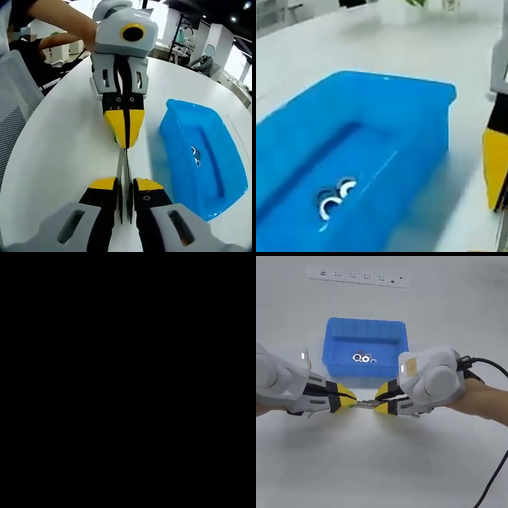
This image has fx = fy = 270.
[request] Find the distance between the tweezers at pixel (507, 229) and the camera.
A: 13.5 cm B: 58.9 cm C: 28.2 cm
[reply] A
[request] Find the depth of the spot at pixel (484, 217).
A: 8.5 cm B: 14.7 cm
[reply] B
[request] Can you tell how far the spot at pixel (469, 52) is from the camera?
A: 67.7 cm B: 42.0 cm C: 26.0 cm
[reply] B
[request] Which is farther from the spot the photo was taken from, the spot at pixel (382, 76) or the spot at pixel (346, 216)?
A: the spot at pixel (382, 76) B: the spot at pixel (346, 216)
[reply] A
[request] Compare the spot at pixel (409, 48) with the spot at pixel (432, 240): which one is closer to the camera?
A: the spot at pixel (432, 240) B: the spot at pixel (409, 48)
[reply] A
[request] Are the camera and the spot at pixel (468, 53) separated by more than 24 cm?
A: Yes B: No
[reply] A
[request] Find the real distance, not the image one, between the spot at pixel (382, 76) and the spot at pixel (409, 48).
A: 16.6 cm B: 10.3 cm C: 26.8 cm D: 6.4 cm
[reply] C
